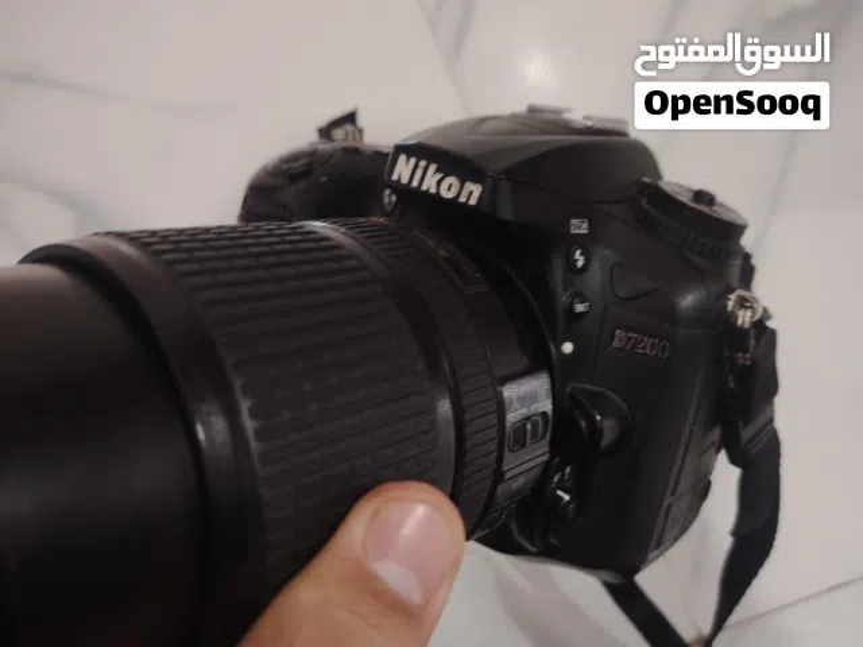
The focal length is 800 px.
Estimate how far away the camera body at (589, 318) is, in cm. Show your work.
Edge pixels: (240, 218), (742, 218)
Real size ≈ 13.7 cm
Apparent size = 742 - 240 = 502 px
Depth = focal length * real size / apparent size = 800 * 13.7 / 502 = 21.8 cm
